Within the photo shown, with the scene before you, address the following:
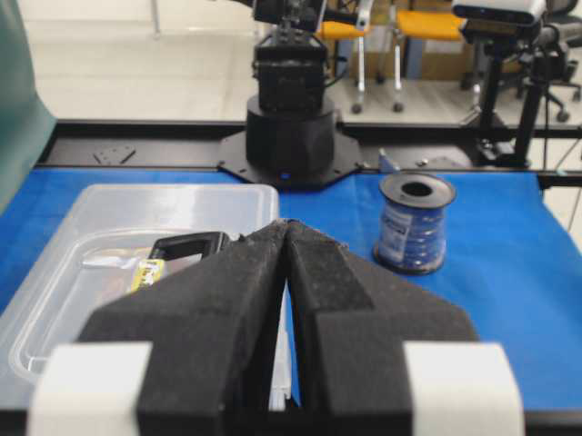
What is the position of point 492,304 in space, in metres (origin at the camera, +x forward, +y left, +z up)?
(0.104, -0.038, -0.016)

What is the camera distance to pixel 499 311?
10.1cm

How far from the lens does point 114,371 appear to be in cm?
5.6

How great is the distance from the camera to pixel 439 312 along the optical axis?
65mm

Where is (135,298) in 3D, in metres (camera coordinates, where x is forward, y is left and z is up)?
(0.071, 0.018, -0.010)

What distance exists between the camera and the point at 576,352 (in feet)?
0.287

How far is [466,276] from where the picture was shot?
116 millimetres

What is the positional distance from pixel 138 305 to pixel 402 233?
1.618 feet

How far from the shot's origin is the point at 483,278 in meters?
0.111

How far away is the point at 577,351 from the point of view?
3.44 inches

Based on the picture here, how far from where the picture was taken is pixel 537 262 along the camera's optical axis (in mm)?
579

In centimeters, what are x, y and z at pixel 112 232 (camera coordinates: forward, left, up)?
(61.4, 17.9, -2.0)

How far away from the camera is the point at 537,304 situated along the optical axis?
0.317 feet

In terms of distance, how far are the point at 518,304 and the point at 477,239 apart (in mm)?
551
